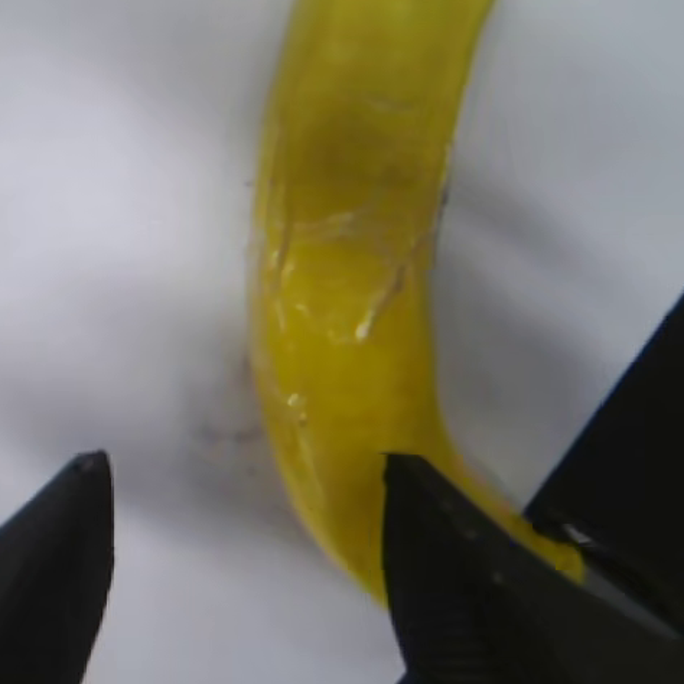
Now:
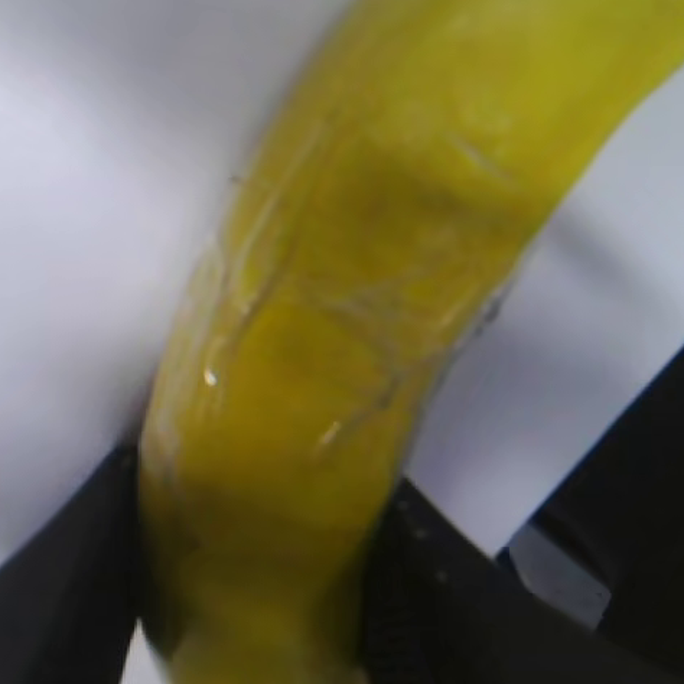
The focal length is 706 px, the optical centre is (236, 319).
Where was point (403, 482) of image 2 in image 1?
on the gripper
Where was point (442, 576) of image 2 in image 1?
on the gripper
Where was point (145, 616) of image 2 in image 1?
on the gripper
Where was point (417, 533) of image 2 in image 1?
on the gripper
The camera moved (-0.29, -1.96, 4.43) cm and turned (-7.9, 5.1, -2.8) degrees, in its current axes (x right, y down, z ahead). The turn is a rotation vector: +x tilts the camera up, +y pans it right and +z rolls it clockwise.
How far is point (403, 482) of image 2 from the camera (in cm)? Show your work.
In image 1: it moves with the camera, so can't triangulate
Depth by eye: about 10.6 cm
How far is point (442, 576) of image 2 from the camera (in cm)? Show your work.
In image 1: it moves with the camera, so can't triangulate
Depth by eye: about 8.0 cm
